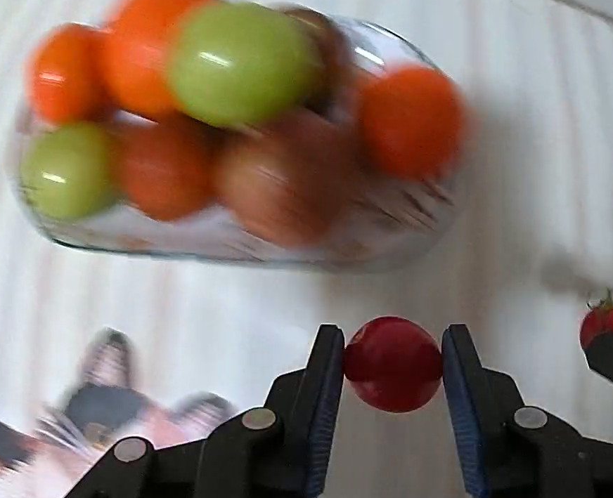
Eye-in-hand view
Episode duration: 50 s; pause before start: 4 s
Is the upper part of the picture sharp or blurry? Blurry, as if from motion.
Could you figure out which of the point at column 157, row 243 and the point at column 599, row 467 is farther away? the point at column 157, row 243
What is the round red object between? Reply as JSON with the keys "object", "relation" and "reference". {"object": "round red object", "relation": "between", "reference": "gripper fingers"}
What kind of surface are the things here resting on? They are on a pale surface with faint stripes.
Which sits closer to the camera, the smooth red fruit located at column 391, row 364 or the point at column 533, row 350, in this frame? the smooth red fruit located at column 391, row 364
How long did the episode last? 50 s
For this image, is the white striped tablecloth located at column 562, row 84 less than 50 centimetres away from the camera? (Y/N) Y
What's the z-distance of the point at column 366, row 279 from the camera? Write numbers in words. twenty-four centimetres
